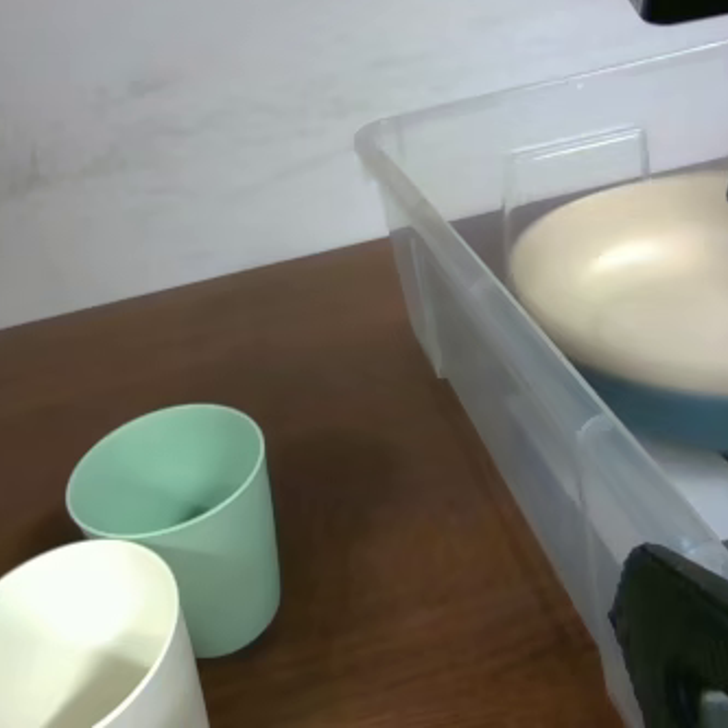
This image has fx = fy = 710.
What's the approach-axis offset to the outer cup at pixel (68, 654) from the fingertips (cm)? Round it. Just the number. Answer: 11
What's the approach-axis offset to the green cup at pixel (169, 479) from the fingertips (cm)? Round it. Just the number. Answer: 19
To line the hand up with the outer cup at pixel (68, 654), how far left or right, and how far up or down (cm)? Round it. Answer: left 8, down 14
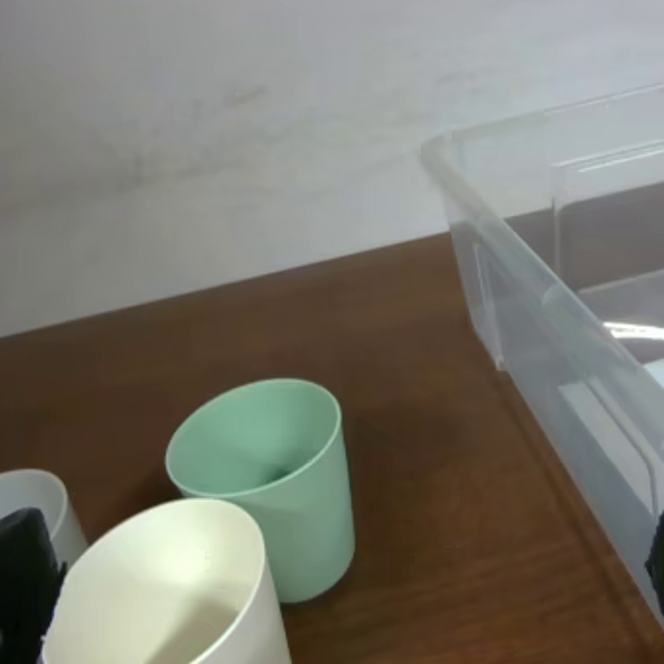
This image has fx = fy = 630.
What's the approach-axis offset to the green cup at pixel (257, 450) from the fingertips (cm)? Round it. Just the number. Answer: 19
What's the approach-axis offset to the outer cup at pixel (168, 597) from the fingertips (cm)? Round it. Just the number. Answer: 11
To line the hand up with the outer cup at pixel (168, 597), how far left or right, and how far up or down (cm)? Round it. Answer: left 8, down 14
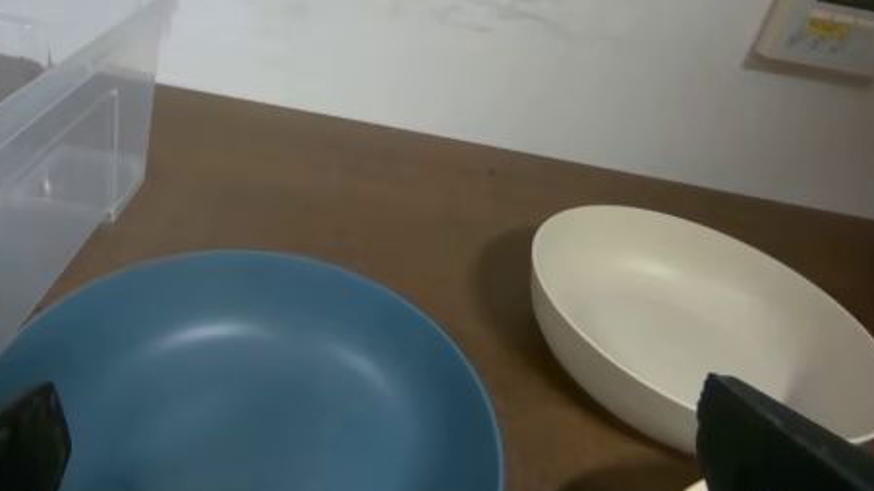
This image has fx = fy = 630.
What's the approach-axis offset to the white bowl at pixel (668, 304) from the fingertips (cm)? Round it. Just the number. Answer: 29
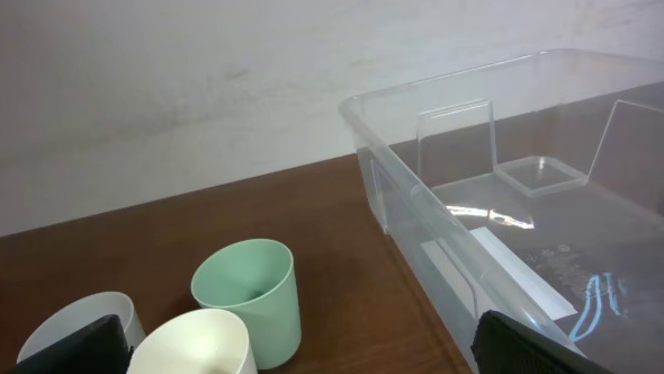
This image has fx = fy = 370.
What's the approach-axis offset to the outer cup at pixel (193, 367) from the fingertips (cm)? Round it. Just the number. Answer: 11
